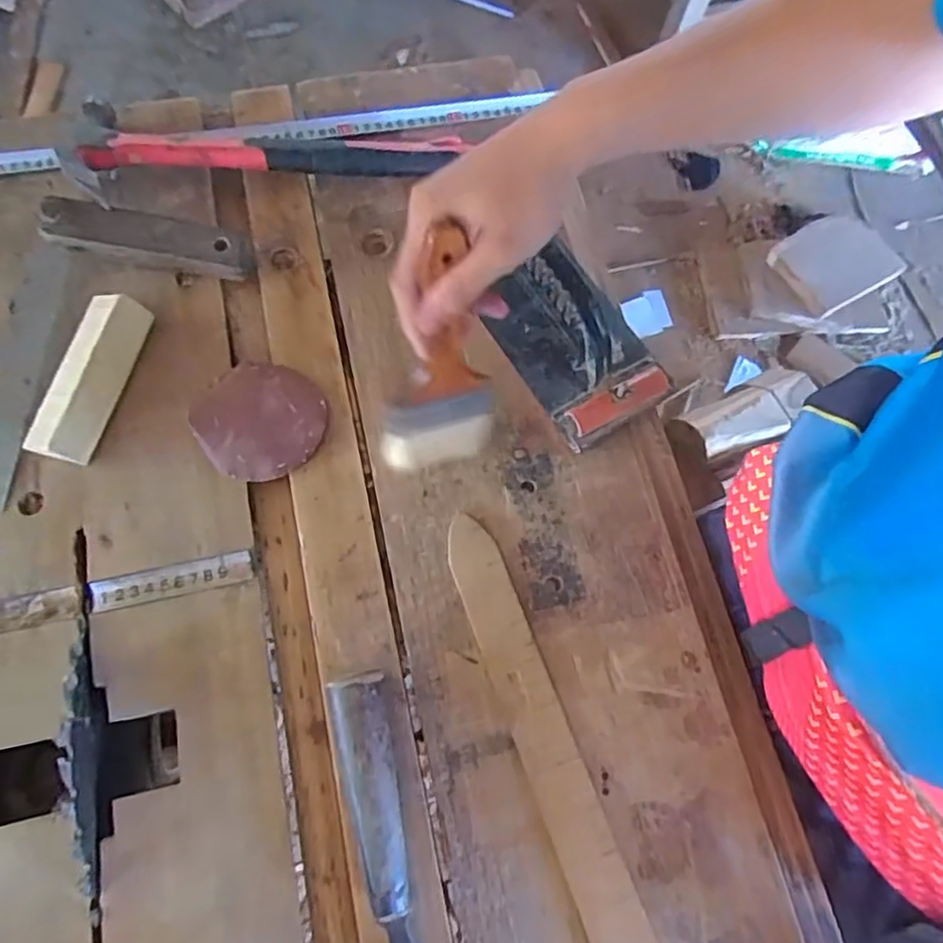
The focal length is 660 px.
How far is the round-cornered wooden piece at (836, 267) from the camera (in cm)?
155.4
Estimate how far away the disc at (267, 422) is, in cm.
49.3
